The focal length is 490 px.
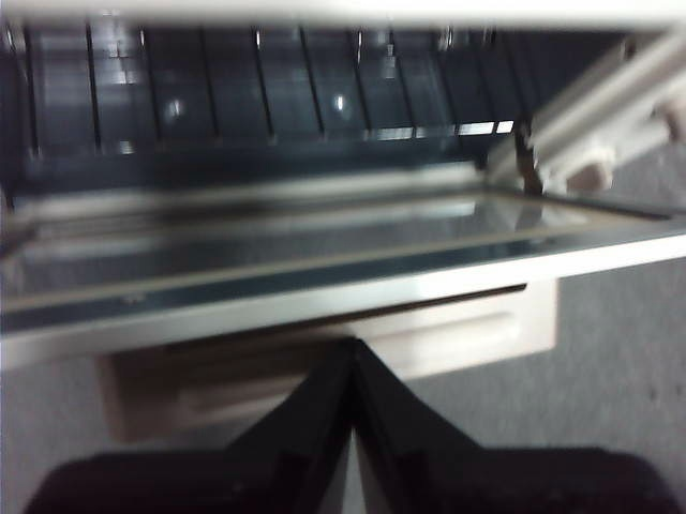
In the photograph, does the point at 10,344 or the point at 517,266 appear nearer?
the point at 10,344

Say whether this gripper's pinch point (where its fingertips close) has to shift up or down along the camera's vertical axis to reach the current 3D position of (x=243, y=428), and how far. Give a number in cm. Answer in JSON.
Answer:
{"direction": "down", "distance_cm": 3.2}

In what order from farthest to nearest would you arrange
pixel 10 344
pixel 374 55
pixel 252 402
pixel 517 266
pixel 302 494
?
1. pixel 374 55
2. pixel 252 402
3. pixel 517 266
4. pixel 10 344
5. pixel 302 494

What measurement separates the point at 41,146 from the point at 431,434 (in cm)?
20.5

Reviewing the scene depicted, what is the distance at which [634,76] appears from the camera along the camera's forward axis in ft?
0.603

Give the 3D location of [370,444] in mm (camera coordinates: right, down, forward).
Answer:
(4, 37, 95)

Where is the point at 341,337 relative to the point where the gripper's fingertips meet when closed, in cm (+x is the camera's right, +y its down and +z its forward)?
(-0.4, -0.4, 3.1)

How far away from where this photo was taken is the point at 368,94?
23.9cm

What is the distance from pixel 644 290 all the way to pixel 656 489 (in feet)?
1.192

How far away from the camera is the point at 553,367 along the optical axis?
0.331 meters

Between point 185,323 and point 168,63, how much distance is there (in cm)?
15.5

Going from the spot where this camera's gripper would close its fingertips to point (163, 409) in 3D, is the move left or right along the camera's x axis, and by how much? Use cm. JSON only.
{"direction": "left", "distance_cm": 5.8}

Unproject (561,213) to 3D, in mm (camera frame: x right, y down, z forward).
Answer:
(84, -18, 194)

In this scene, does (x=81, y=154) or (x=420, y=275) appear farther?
(x=81, y=154)

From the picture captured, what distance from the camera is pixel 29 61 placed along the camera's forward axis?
21.0 centimetres

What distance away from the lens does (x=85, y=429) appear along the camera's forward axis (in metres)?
0.256

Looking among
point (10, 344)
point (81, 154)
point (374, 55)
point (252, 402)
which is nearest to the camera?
point (10, 344)

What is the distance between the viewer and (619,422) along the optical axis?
33.2 centimetres

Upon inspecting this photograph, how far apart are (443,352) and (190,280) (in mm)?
86

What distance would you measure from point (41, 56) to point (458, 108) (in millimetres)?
195

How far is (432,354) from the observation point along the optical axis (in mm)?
165

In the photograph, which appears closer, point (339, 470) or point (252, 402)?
point (339, 470)

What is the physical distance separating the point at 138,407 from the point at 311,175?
0.131 meters

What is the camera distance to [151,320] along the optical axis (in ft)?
0.356

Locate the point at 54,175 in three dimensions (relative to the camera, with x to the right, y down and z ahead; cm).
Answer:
(-12.6, -3.5, 20.8)

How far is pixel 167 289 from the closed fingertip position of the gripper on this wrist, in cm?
5.2

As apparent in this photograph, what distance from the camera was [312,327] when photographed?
0.499 feet
